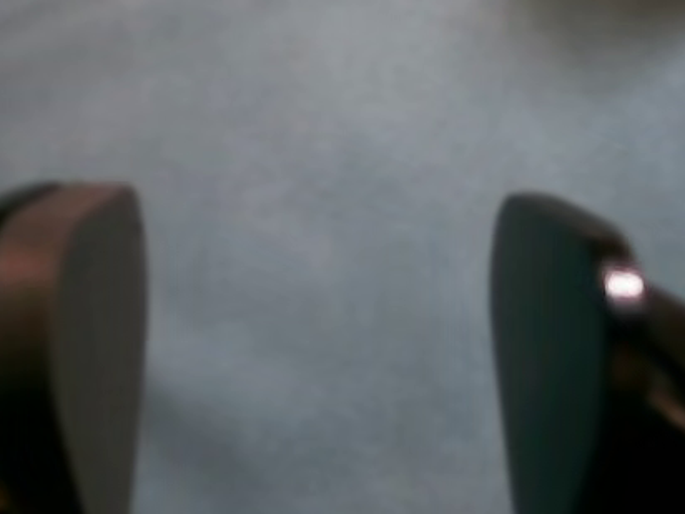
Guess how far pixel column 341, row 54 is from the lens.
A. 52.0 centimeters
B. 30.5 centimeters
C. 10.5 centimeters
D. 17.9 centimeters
B. 30.5 centimeters
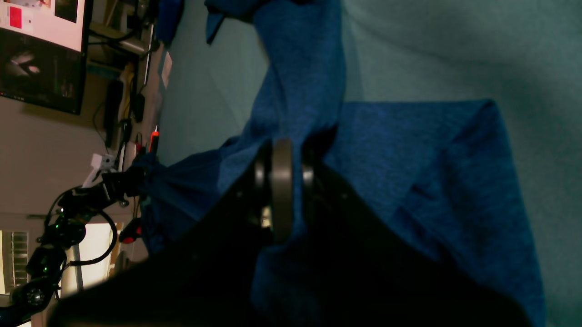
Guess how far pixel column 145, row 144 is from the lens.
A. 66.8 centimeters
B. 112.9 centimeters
A. 66.8 centimeters
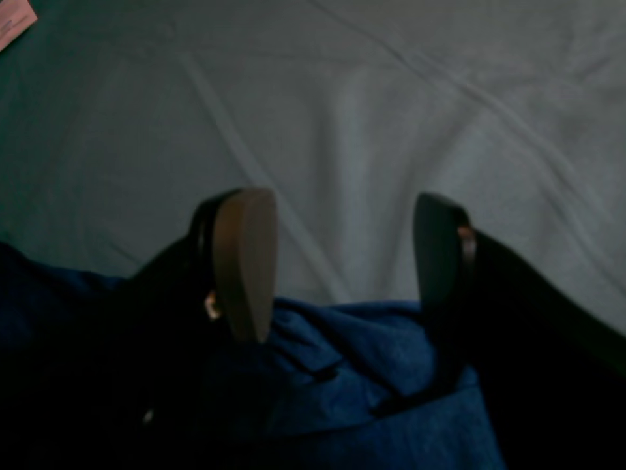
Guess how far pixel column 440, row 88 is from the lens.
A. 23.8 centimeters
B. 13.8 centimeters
A. 23.8 centimeters
